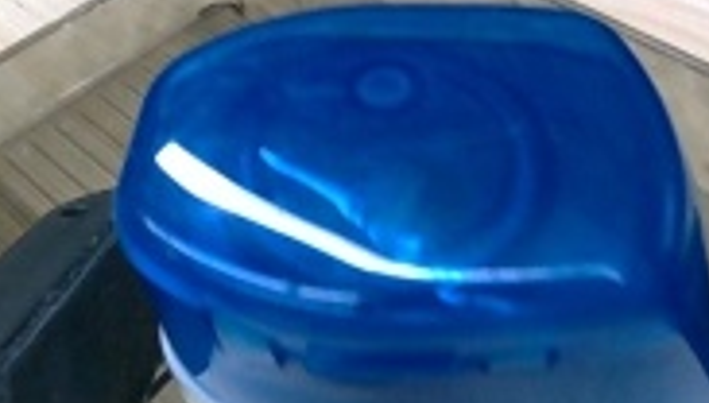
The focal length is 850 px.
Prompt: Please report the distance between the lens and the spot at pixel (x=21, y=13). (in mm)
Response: 357 mm

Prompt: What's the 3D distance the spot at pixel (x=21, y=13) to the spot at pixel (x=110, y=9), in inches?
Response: 2.7 in

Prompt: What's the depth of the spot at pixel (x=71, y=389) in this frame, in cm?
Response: 7.5 cm

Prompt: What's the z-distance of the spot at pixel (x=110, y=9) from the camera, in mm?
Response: 311 mm

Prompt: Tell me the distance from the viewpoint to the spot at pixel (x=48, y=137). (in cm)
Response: 30.5 cm

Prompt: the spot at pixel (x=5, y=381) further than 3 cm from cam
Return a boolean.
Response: True

